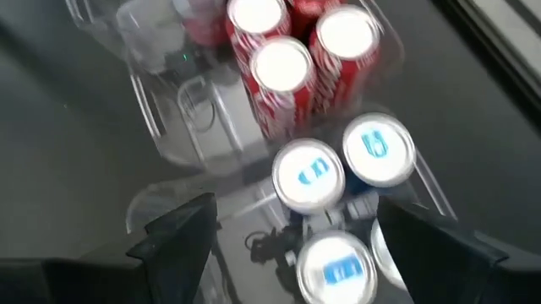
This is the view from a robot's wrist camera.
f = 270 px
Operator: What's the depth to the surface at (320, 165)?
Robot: 203 millimeters
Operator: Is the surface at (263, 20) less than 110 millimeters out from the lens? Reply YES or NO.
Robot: NO
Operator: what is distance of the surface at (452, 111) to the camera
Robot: 350 millimeters
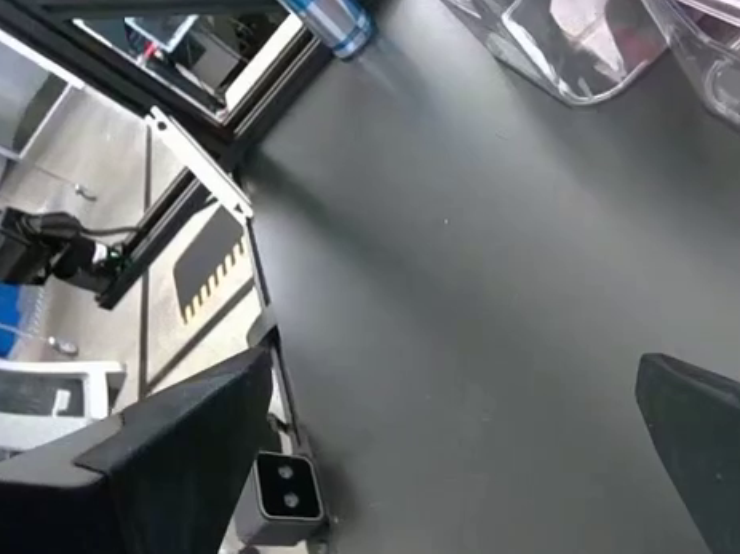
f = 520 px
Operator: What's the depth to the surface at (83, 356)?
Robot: 3182 millimeters
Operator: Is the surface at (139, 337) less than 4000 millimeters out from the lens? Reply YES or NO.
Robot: YES
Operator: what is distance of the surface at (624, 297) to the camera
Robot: 242 millimeters
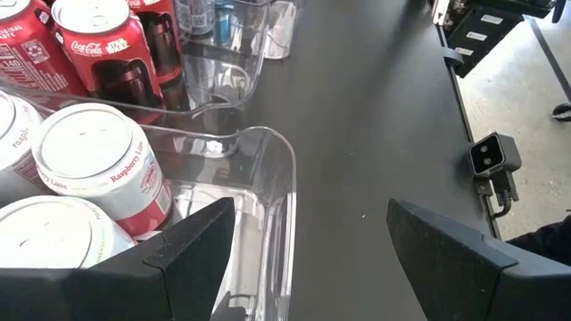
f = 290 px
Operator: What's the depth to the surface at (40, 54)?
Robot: 234 millimeters
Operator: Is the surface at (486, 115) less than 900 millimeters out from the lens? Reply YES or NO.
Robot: NO
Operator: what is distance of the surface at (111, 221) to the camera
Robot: 172 millimeters
